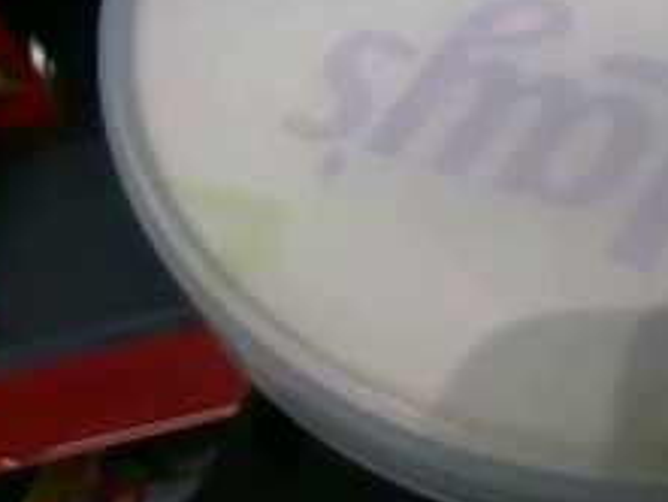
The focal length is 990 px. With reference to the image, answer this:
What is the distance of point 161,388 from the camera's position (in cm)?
41.9

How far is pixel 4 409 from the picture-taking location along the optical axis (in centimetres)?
43.8

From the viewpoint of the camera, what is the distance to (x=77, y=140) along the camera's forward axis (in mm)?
538

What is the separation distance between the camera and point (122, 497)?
0.877 m

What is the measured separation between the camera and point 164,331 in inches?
16.28
